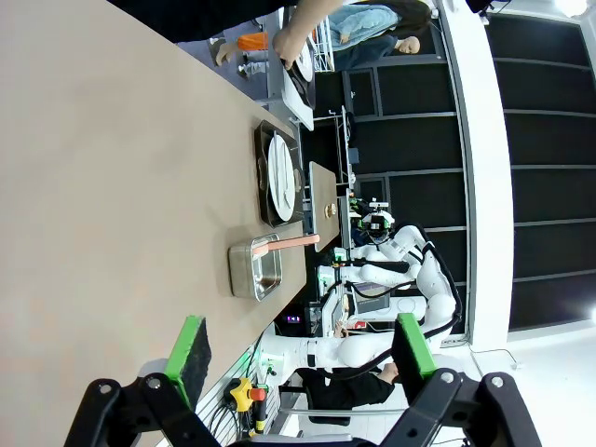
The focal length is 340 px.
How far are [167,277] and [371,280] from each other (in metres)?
1.99

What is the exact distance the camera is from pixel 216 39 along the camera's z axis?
230.8 cm

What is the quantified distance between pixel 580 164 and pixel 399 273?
3.45m

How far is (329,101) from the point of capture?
455.4 centimetres

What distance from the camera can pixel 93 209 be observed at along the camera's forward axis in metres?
0.33

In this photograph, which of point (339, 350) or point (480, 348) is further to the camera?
point (480, 348)

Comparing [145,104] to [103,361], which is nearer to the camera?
[103,361]

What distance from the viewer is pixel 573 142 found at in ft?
10.80

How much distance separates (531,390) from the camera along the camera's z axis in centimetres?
279.0

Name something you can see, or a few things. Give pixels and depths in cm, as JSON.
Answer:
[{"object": "table", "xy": [94, 186], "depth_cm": 33.1}, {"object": "tray", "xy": [263, 171], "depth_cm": 87.0}]

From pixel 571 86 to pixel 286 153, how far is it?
4559 mm

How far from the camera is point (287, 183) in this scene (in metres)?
1.03

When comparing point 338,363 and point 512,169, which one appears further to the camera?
point 512,169

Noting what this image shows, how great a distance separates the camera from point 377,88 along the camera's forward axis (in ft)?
13.95

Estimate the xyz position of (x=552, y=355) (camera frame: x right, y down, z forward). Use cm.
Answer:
(327.8, 162.5, 324.6)

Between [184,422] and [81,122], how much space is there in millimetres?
350

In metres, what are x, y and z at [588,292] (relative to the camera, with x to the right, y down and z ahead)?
(4.197, 0.925, 3.522)

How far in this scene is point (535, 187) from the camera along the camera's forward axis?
3572mm
